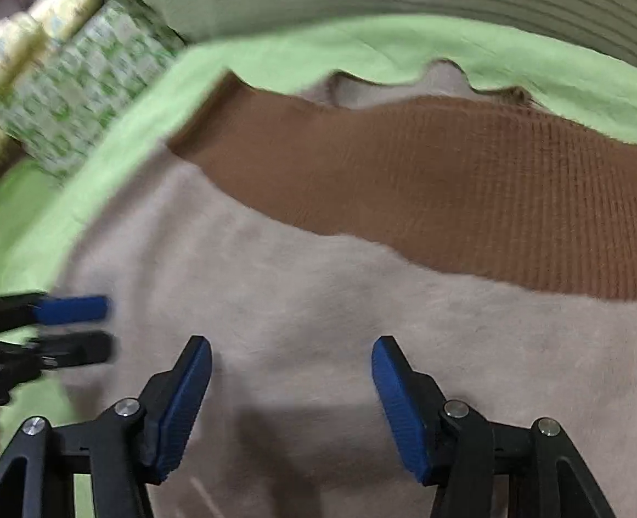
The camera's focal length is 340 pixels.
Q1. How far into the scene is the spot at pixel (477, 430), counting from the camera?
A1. 6.8 centimetres

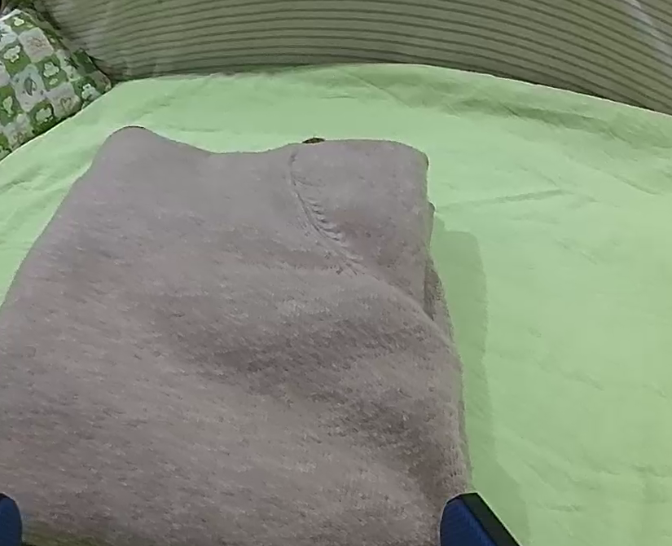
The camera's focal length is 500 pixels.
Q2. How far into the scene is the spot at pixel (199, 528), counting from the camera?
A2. 13.8 centimetres

